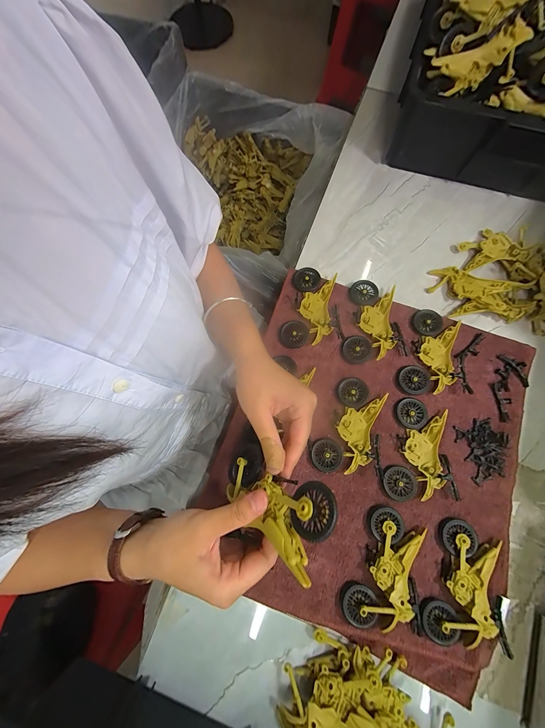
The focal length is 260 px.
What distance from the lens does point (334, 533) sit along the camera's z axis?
0.979 ft

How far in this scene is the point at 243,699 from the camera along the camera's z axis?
0.267m

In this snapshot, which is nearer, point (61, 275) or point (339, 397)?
point (61, 275)

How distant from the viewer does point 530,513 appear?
305mm

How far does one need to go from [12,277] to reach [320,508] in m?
0.269

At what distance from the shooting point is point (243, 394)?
0.779ft

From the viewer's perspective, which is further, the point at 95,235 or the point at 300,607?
the point at 300,607

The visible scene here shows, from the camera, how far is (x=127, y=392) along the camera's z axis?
0.204m

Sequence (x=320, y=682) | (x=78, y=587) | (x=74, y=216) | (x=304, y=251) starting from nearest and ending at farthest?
(x=74, y=216), (x=320, y=682), (x=304, y=251), (x=78, y=587)

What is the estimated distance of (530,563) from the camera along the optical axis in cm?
29.3

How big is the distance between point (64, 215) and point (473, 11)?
49.2 centimetres

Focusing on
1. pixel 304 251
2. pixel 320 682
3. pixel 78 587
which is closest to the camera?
pixel 320 682

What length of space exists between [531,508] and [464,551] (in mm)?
107

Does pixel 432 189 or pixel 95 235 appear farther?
pixel 432 189

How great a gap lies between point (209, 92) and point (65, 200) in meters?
0.737

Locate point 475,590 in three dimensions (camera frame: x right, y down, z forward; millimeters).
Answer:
(208, 231, 268)

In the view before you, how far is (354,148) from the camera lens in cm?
43.4

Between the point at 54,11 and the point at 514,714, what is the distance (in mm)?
640

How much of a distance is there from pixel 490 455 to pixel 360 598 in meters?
0.218

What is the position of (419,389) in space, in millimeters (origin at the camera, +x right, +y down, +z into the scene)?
(183, 32, 325)

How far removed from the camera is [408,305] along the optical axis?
36.6 cm

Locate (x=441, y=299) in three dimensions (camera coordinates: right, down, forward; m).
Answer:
(0.240, -0.092, 0.372)

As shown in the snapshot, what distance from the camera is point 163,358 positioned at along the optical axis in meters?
0.226
